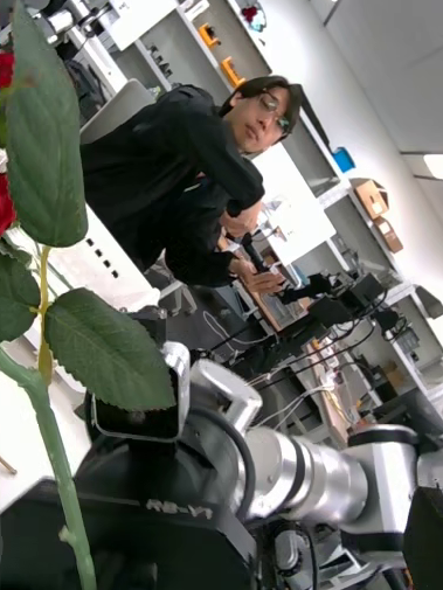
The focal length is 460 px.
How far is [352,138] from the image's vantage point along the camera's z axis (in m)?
4.785

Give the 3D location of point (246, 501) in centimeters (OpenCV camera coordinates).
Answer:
(1.4, 11.8, 26.6)

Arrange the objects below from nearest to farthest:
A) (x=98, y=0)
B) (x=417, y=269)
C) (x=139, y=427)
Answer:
(x=139, y=427) → (x=98, y=0) → (x=417, y=269)

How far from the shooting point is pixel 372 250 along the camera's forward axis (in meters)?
4.931

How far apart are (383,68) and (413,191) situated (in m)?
1.282

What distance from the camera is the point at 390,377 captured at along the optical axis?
482.2 centimetres

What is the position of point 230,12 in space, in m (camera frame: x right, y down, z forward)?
(0.091, -2.723, 4.265)

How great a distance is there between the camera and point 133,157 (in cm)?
113.2

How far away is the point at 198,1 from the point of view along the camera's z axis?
427.1cm

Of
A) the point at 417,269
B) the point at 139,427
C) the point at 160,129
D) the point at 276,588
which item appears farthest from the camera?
the point at 417,269

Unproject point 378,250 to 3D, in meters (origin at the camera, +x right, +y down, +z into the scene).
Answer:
(1.666, -0.478, 4.927)

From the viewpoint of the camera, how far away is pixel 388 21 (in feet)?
12.426

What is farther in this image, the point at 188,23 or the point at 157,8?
the point at 188,23

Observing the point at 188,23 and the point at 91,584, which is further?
the point at 188,23

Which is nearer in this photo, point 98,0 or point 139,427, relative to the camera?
point 139,427

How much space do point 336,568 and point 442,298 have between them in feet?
11.242

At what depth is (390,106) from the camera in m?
4.551

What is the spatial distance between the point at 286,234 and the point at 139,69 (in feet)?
8.814

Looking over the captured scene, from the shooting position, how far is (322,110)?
4.750m

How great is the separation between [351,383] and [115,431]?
4034 mm

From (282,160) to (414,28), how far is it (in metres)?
1.893

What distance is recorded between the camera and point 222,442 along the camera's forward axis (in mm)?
276

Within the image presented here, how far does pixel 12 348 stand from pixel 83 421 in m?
0.145
